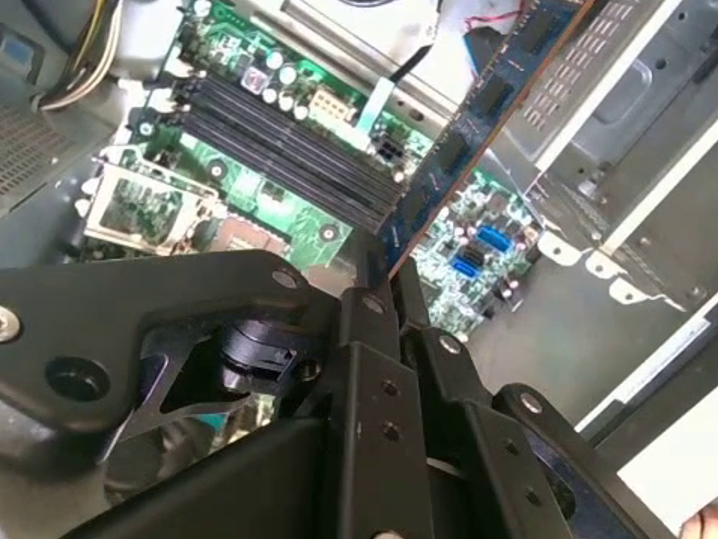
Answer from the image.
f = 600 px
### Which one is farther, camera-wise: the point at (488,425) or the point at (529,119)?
the point at (529,119)

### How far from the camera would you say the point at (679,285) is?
25.9 centimetres

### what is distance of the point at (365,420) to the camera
8.0 centimetres

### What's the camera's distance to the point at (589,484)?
9.8 centimetres

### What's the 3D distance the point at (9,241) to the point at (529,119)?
22.3 centimetres

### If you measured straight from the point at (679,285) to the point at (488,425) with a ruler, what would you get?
20.6 centimetres

